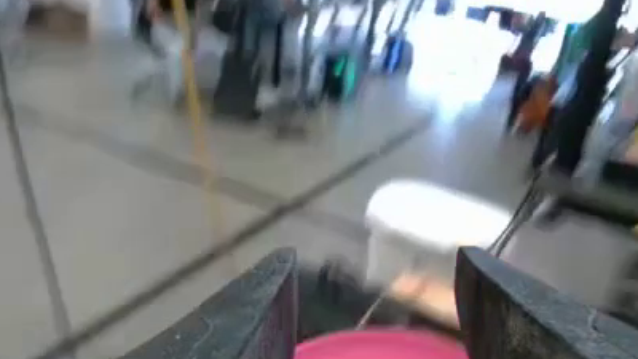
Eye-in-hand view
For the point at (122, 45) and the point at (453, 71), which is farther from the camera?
point at (122, 45)

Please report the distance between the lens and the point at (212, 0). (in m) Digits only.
4.01

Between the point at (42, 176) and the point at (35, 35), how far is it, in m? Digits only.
3.02

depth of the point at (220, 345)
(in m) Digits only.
0.07

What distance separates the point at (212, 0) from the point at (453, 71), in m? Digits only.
2.15

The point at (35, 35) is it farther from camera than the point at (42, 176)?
yes

